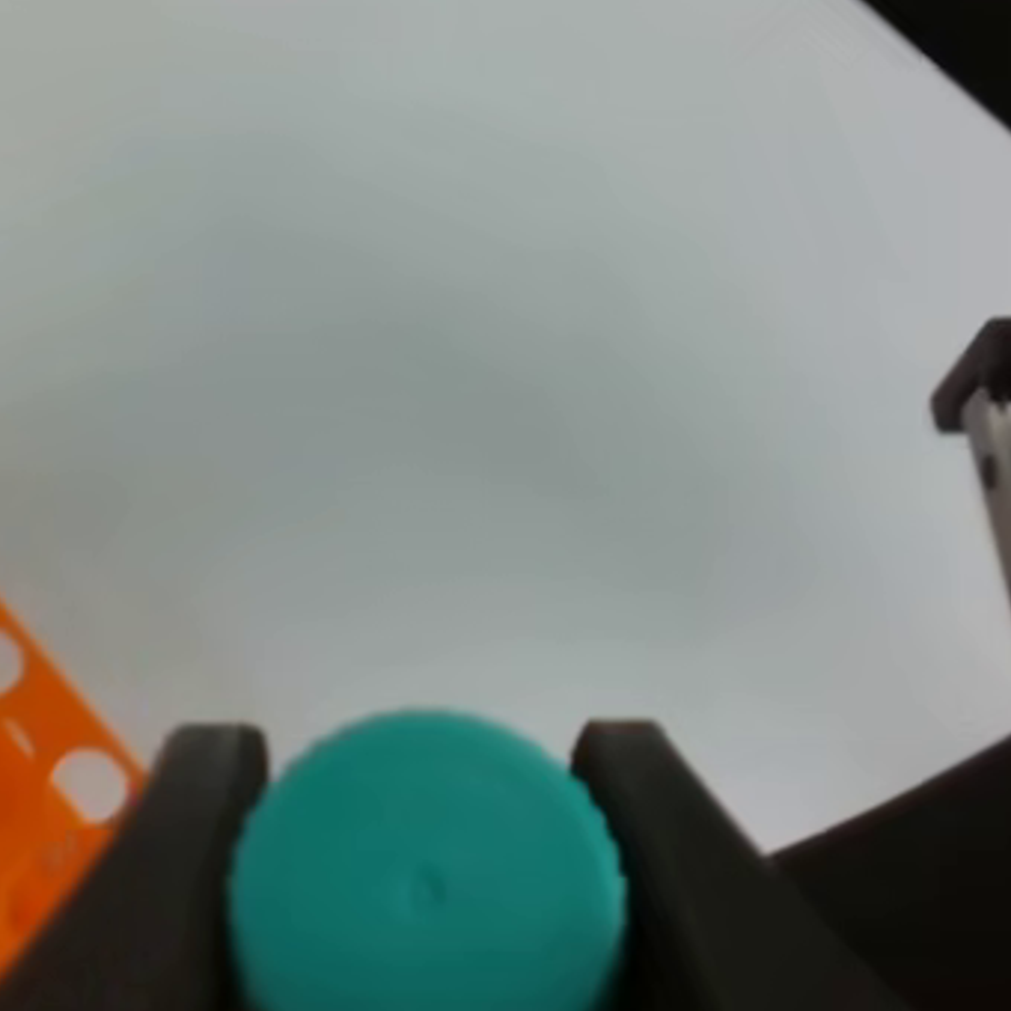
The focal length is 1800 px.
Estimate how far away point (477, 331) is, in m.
0.508
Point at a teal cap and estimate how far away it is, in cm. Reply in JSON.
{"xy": [426, 905], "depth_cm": 9.4}
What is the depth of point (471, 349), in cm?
50.4
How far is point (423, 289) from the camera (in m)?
0.509
